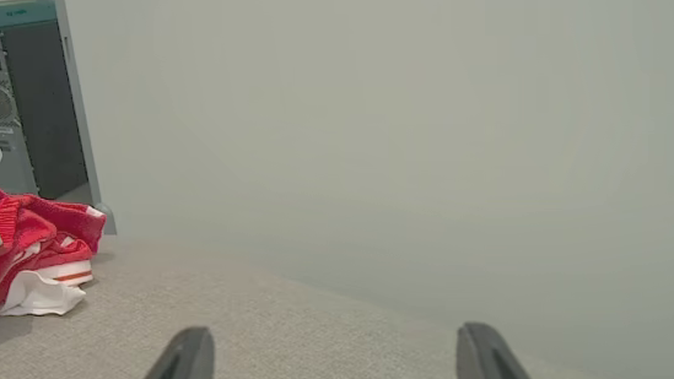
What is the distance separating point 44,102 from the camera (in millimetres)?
1749

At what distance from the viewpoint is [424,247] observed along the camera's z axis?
2.473 feet

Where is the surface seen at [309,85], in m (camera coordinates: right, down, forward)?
(-0.035, -0.126, 0.782)

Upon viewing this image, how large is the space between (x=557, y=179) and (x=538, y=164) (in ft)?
0.08

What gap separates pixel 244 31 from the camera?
2.658 feet

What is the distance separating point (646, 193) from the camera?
0.60 meters

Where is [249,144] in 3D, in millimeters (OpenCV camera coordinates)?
(-122, -61, 860)

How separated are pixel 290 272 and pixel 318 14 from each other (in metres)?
0.35

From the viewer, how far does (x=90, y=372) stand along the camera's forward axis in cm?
37.6

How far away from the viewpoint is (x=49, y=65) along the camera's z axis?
5.761 feet

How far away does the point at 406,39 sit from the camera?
2.296ft

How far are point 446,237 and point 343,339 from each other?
329 mm

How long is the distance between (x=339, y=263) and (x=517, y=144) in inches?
11.62

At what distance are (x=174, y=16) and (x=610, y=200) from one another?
1.984ft

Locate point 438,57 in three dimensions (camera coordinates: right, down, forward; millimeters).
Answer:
(108, -140, 685)

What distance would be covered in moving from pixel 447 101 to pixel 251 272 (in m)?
0.30

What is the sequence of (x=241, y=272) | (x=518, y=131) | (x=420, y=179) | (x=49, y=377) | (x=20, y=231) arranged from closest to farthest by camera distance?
(x=49, y=377) → (x=20, y=231) → (x=241, y=272) → (x=518, y=131) → (x=420, y=179)

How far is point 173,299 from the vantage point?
482 millimetres

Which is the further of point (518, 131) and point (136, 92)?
point (136, 92)

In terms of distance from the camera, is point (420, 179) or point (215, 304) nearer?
point (215, 304)

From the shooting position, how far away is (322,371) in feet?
1.26

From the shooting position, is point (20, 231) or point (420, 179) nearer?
point (20, 231)

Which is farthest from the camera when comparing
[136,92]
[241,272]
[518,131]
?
[136,92]
